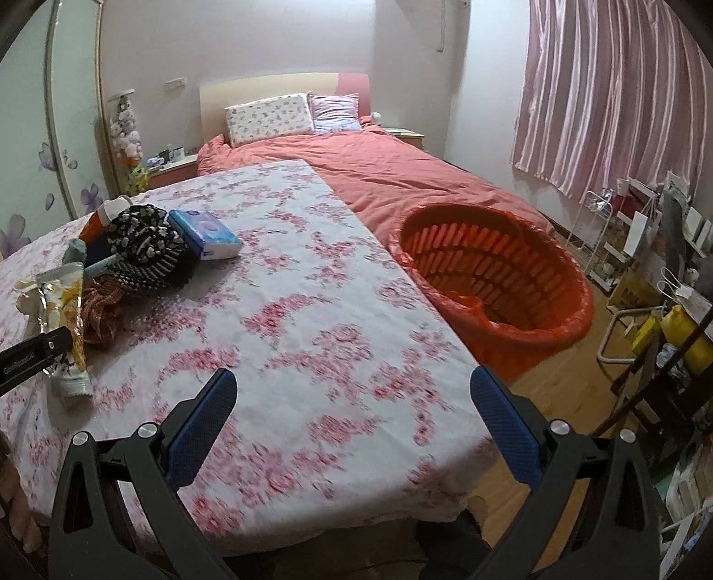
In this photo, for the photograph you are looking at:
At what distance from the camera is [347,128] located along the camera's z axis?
206.6cm

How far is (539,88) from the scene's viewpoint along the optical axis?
1594 millimetres

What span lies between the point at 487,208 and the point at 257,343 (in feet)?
1.289

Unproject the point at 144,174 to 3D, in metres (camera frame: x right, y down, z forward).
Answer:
(-1.642, -0.896, 1.604)

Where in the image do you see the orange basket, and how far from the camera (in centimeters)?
(493, 275), 45.7 centimeters

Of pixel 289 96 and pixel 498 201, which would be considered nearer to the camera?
pixel 498 201

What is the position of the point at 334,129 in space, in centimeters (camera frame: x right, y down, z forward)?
(-17.3, -129.9, 203.1)

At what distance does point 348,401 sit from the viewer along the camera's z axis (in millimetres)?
162

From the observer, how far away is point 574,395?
0.881m

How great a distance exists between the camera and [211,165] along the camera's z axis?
140.5 centimetres

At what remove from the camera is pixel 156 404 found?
0.143m

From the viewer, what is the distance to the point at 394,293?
23.8 cm

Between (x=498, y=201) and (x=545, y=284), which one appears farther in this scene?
(x=498, y=201)

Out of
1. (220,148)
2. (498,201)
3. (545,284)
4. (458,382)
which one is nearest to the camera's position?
(458,382)

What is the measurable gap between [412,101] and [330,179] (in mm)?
2052

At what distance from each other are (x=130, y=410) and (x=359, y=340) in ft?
0.576

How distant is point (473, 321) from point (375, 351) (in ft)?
0.313

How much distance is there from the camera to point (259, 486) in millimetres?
117
